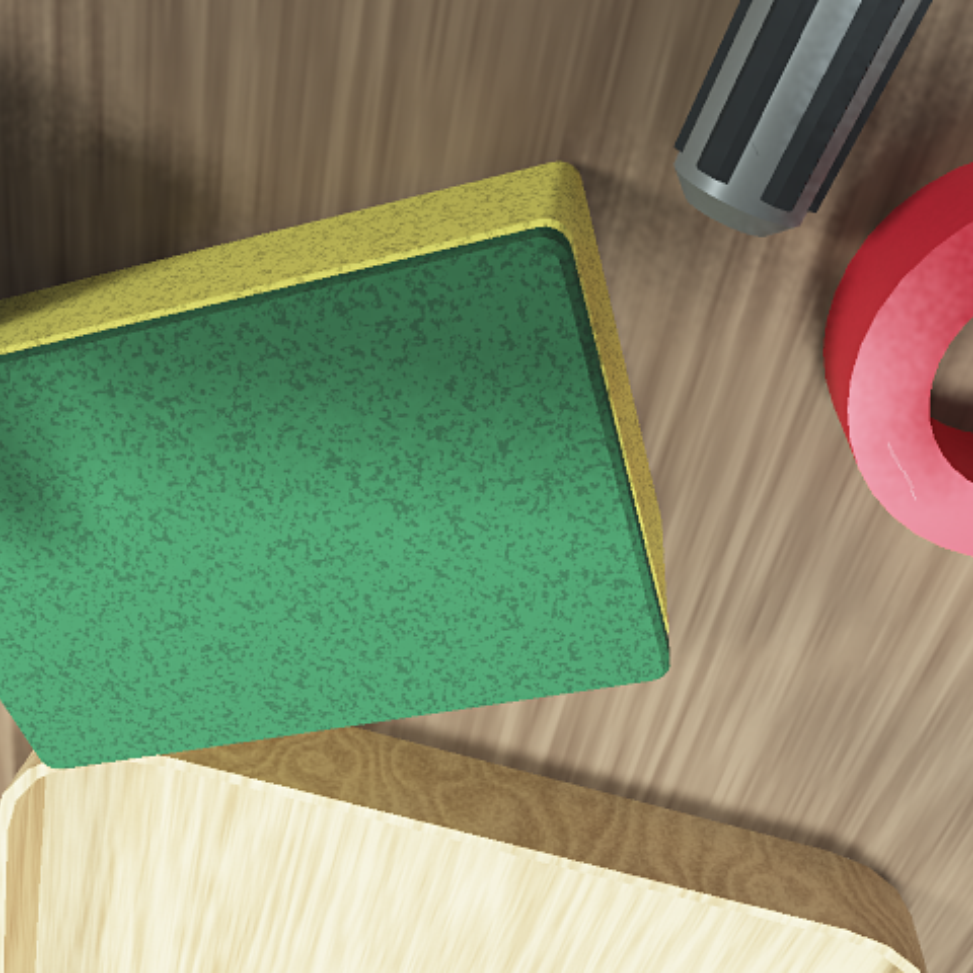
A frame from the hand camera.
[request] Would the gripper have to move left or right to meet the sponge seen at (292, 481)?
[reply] The sponge seen at (292, 481)? left.
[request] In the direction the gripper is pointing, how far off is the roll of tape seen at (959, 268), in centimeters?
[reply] 4.8 cm along the approach axis.
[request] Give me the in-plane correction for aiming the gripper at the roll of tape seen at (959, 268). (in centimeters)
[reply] Go 5.0 cm to the right and 5.6 cm up.
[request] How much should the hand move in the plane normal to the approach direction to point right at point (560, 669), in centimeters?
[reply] Shift 0.2 cm to the right and 0.5 cm up.
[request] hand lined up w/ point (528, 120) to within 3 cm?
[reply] nope
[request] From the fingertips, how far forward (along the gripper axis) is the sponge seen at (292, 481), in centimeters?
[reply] Roughly 4.0 cm.
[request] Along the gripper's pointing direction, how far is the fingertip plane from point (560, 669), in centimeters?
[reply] 4.5 cm along the approach axis.
